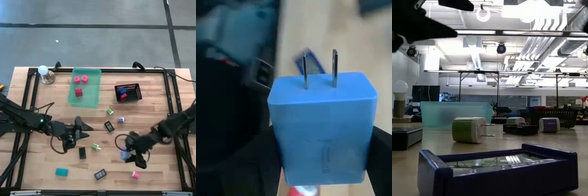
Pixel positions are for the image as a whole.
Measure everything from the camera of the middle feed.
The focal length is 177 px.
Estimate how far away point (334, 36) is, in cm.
29.9
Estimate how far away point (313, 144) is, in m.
0.08
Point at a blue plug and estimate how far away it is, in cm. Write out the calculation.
Location: (321, 122)
Endpoints: (273, 129), (375, 109)
Size in the image = √((375 − 273)² + (129 − 109)²) = 104 px
True size ≈ 4.6 cm
Distance from the camera = focal length × true size / size in the image = 177 × 4.6 / 104 = 7.8 cm
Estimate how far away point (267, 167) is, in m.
0.07
